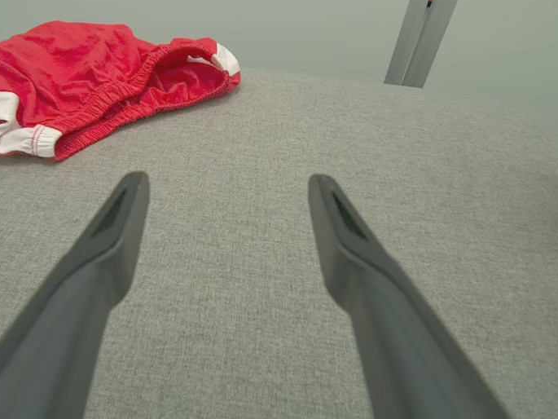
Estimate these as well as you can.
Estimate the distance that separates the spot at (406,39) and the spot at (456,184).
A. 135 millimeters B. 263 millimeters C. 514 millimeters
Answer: C. 514 millimeters
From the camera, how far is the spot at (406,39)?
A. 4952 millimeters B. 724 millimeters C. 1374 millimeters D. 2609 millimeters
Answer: B. 724 millimeters
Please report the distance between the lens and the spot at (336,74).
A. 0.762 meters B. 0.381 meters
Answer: A. 0.762 meters
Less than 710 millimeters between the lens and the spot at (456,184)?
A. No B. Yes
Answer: B. Yes
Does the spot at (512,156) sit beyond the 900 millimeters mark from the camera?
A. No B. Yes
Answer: A. No
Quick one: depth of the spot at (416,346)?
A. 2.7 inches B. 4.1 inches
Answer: A. 2.7 inches
